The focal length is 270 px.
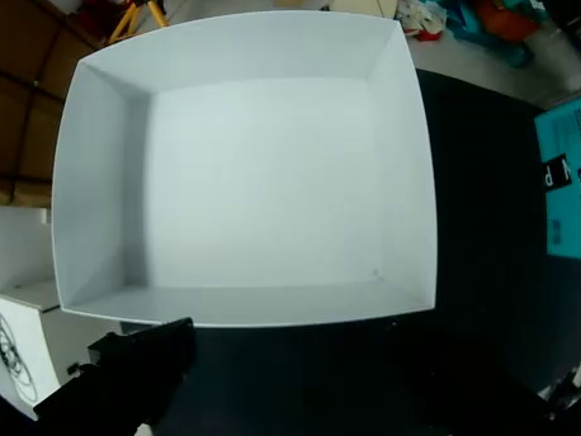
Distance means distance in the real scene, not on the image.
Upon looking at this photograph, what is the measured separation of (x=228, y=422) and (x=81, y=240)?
350 millimetres

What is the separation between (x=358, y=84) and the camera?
0.35 m

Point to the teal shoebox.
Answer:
[580, 179]

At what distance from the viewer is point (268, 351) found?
1.105 feet

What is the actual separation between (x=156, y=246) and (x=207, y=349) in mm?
162

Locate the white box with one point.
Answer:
(245, 161)

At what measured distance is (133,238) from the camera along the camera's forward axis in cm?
33.7

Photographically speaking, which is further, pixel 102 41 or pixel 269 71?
pixel 102 41

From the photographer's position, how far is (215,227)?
34.0cm

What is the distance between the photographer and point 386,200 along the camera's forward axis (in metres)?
0.32

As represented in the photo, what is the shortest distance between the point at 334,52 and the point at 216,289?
0.33m

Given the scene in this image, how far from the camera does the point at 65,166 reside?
21.6cm

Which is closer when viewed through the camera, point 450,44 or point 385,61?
point 385,61

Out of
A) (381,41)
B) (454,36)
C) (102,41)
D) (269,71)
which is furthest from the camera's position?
(454,36)

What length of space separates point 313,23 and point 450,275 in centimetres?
38.0

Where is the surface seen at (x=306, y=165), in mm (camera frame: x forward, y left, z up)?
(344, -21, 68)

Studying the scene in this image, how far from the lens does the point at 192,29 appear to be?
0.22 meters

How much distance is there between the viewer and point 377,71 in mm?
301

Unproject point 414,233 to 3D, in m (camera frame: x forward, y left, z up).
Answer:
(0.245, -0.122, -0.015)
